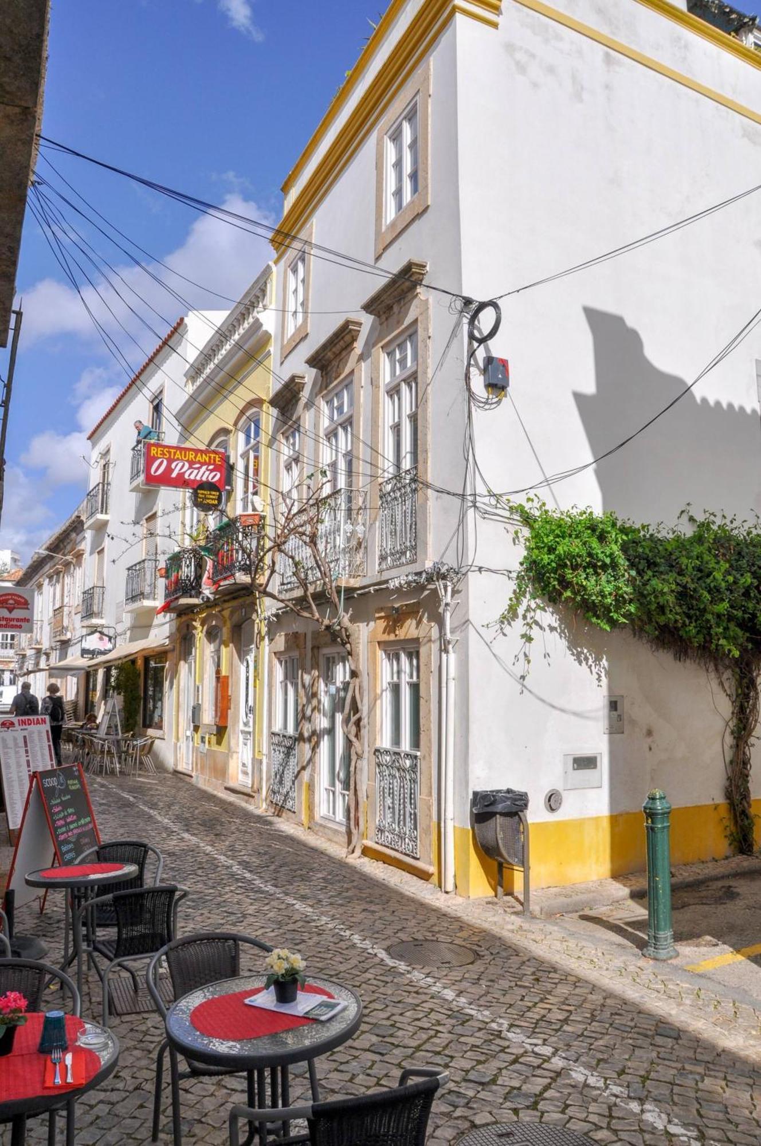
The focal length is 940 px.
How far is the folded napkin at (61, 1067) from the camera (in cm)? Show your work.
Edge pixels: (44, 1070), (85, 1070)
Real span ≈ 14.0 cm
Span in the image = 85 - 44 = 41 px
Distance = focal length · real span / span in the image = 940 · 14.0 / 41 = 321.0 cm
